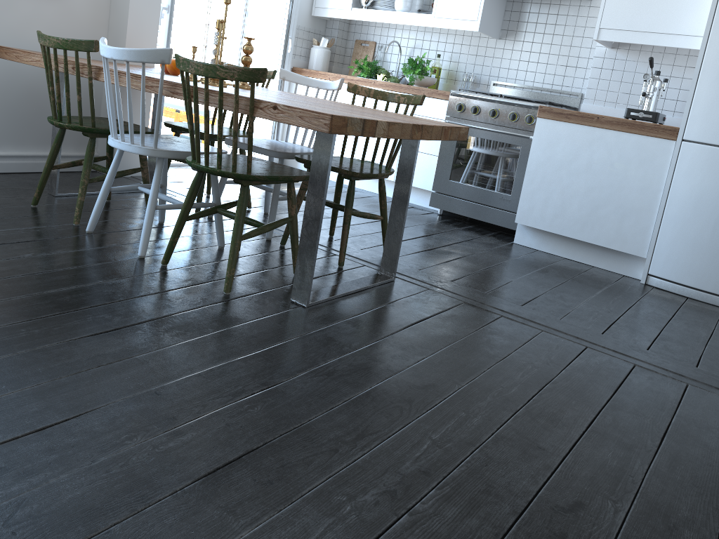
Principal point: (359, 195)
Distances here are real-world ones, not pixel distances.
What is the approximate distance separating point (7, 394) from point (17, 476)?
12.3 inches

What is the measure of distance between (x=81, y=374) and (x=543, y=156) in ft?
9.59

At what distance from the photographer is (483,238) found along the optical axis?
3.93 m

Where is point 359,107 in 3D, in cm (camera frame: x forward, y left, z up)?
(303, 0, 44)

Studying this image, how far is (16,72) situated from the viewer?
3.48 meters

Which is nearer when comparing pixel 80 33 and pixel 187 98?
pixel 187 98

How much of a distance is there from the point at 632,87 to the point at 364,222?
1993 millimetres

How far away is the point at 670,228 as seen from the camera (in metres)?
3.35

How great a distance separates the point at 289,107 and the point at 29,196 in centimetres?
182

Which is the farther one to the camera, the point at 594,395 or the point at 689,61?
the point at 689,61

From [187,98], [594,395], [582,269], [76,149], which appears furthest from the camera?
[76,149]

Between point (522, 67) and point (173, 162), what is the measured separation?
2729 millimetres

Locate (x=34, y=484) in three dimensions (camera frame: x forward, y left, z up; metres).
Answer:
(1.15, 0.61, -0.54)

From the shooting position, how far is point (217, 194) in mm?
2739

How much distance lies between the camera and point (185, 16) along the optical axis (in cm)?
1410

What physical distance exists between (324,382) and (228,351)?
0.31m

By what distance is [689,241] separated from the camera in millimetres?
3292

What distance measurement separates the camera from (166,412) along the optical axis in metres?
1.45

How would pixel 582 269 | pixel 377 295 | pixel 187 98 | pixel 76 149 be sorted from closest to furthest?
pixel 187 98 < pixel 377 295 < pixel 582 269 < pixel 76 149

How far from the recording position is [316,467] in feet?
4.41

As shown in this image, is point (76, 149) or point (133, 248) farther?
point (76, 149)

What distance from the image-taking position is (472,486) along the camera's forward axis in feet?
4.49

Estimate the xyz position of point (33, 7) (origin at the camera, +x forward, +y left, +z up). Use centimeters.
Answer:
(347, 183, 106)
